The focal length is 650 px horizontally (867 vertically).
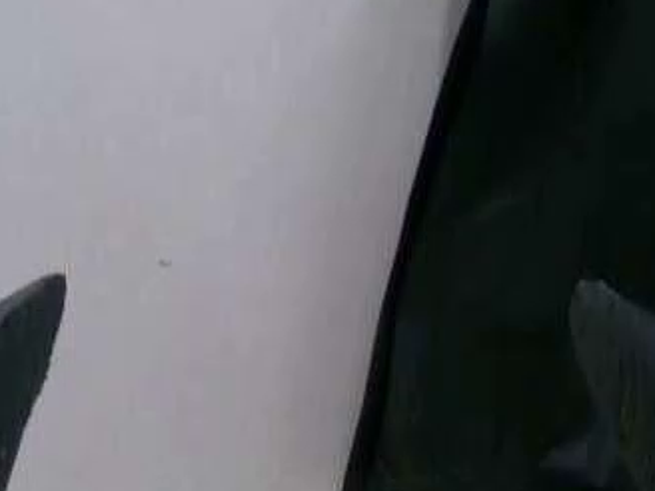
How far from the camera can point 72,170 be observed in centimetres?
38.5

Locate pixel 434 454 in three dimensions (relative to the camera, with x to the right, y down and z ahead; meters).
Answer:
(0.066, 0.099, 0.409)

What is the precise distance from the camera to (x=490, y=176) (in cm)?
37.5

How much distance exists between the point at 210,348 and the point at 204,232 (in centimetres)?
5.6

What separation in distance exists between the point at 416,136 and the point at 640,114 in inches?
4.93

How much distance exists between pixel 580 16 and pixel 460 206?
0.326 feet

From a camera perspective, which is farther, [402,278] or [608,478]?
[608,478]

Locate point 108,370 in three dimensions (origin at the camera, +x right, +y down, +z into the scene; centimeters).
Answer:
(-14.0, 6.0, 40.1)

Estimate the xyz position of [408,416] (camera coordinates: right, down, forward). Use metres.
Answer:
(0.048, 0.078, 0.391)

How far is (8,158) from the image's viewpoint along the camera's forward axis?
0.38 metres

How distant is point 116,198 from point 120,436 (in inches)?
4.57

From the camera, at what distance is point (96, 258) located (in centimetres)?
39.3

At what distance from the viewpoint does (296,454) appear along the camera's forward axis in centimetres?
42.7

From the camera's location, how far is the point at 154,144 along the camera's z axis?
391mm

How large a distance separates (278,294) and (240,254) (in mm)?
31

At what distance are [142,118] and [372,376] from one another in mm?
180

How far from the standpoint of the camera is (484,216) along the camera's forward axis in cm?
38.0

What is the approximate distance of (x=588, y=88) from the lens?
38.3cm

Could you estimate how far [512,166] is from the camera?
0.38 metres
